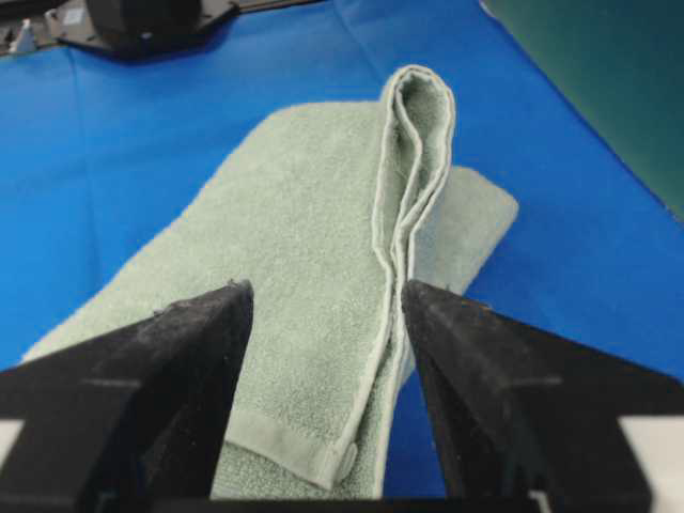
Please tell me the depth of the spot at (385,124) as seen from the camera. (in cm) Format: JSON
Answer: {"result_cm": 42.4}
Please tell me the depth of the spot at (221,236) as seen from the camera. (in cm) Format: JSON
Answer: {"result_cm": 43.7}
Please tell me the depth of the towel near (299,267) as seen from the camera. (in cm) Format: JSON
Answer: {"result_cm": 40.6}
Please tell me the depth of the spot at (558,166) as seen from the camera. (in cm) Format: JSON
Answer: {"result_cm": 55.1}
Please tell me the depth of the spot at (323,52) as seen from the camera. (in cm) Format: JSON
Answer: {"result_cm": 71.7}
